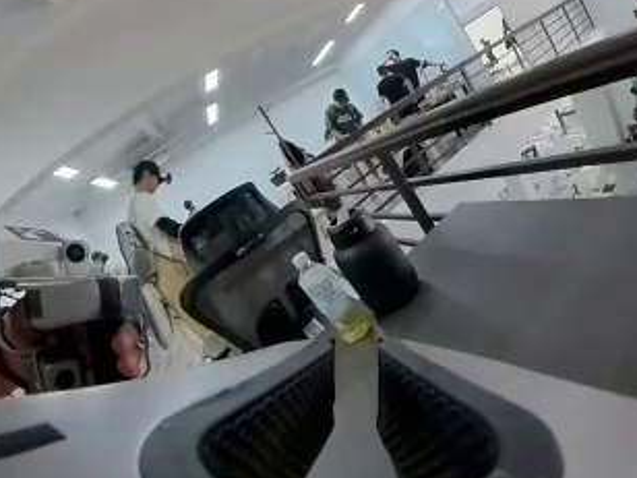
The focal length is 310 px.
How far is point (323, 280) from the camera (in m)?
0.555
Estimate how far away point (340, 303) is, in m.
0.570
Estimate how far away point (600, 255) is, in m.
0.396
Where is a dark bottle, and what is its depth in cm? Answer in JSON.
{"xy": [377, 261], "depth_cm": 57.1}
